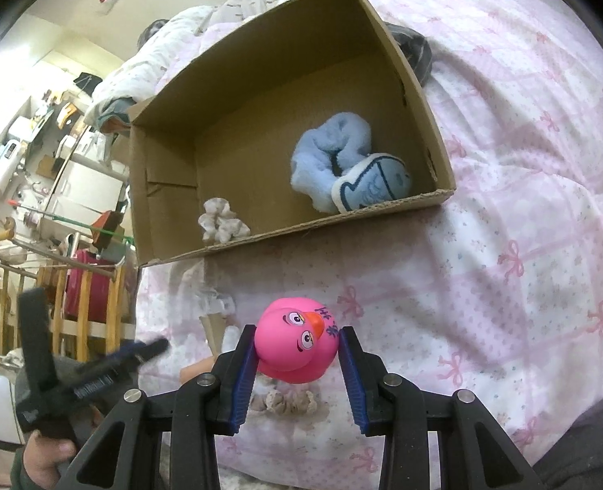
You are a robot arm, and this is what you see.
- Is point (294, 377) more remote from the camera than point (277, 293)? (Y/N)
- N
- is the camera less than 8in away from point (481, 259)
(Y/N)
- Y
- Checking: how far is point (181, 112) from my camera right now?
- Measured from the camera, point (181, 112) is 9.6in away.
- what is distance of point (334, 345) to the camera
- From the lens, point (334, 345) is about 4.1in away.
